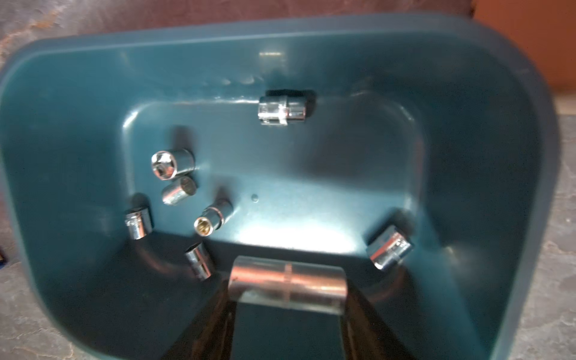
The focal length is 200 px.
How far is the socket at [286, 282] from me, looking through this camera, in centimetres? 8.2
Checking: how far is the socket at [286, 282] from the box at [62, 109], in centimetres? 15.8
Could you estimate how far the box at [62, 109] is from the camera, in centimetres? 12.0
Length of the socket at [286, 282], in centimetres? 4.8
